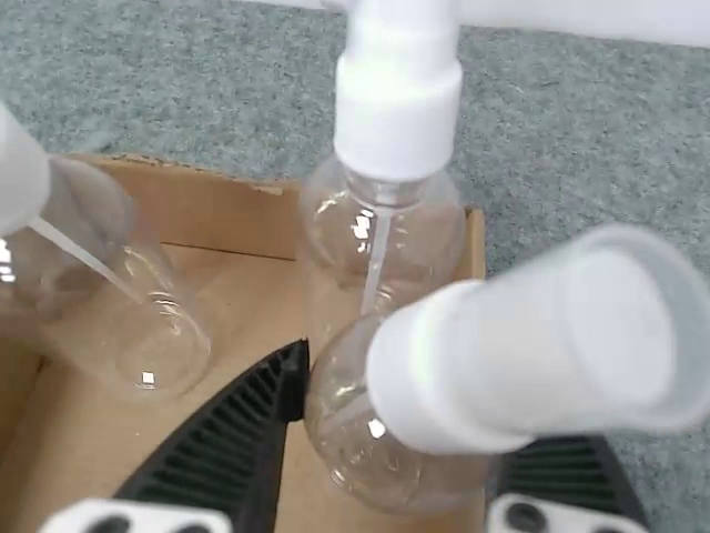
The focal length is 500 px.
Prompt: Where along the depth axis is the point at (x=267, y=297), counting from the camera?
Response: 23 cm

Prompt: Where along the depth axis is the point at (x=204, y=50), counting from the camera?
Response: 31 cm

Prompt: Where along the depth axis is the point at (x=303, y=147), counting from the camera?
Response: 27 cm

